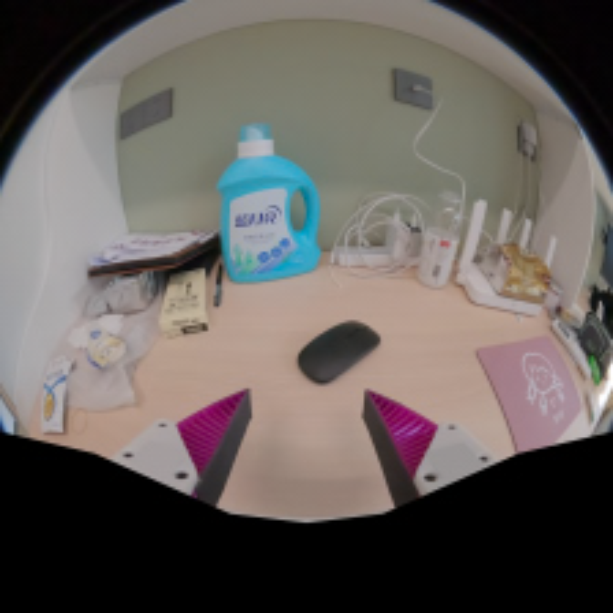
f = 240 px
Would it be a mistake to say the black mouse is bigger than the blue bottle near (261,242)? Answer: yes
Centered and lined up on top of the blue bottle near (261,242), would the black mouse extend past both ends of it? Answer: no
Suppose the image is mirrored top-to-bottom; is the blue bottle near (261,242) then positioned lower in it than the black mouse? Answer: yes
